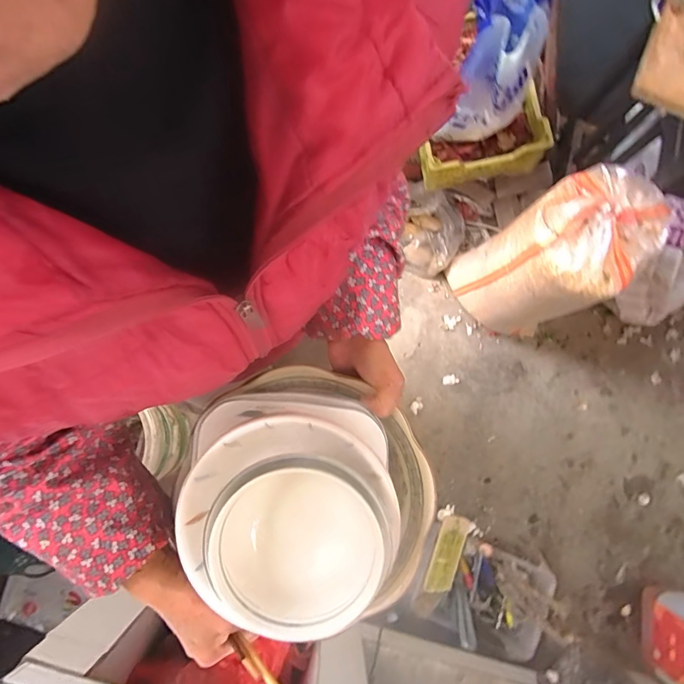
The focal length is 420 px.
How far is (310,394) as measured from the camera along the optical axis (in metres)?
0.428

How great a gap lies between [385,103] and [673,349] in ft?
5.748

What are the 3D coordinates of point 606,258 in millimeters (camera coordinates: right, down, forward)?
(566, -178, 909)

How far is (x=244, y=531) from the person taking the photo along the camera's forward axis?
36.3 cm

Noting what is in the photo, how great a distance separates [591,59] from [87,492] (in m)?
1.584

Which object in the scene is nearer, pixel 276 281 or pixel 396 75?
pixel 396 75

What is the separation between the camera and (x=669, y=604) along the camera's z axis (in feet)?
4.030

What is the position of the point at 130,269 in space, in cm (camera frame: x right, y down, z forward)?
(-8.0, -2.8, 16.2)

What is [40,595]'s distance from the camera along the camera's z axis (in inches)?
50.59

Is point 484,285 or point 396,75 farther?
point 484,285

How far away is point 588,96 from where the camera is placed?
58.73 inches

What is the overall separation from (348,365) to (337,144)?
0.292 m

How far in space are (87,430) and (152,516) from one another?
0.095m

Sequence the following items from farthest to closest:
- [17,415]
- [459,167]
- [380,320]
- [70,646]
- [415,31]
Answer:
1. [459,167]
2. [70,646]
3. [380,320]
4. [17,415]
5. [415,31]

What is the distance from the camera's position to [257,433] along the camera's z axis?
0.385 meters

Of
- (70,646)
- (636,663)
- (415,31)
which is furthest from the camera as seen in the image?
(636,663)

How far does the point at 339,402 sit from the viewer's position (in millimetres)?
422

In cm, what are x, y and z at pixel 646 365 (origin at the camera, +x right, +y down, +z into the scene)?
(106.8, 8.3, 149.0)

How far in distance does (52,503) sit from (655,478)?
5.527 ft

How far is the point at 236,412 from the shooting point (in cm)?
41.5

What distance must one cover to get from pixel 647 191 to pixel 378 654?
121.2 centimetres

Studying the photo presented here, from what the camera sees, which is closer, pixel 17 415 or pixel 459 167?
pixel 17 415

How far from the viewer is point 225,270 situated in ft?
0.715
